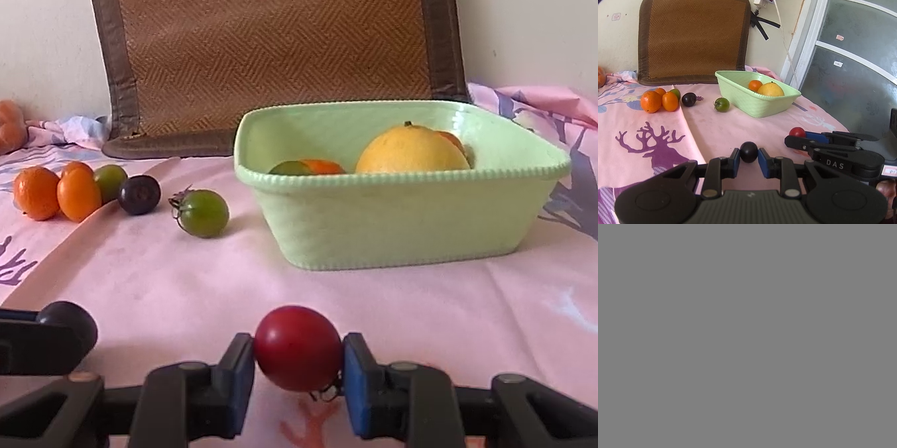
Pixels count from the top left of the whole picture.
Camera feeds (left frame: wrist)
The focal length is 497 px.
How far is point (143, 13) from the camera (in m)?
0.500
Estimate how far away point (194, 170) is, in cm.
40.0
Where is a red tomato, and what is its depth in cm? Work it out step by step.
Location: (297, 348)
Edges: (299, 305), (299, 392)
Size in the image = 392 - 305 = 87 px
Real size ≈ 2.6 cm
Distance = focal length · real size / size in the image = 497 · 2.6 / 87 = 14.9 cm
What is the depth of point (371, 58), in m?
0.480
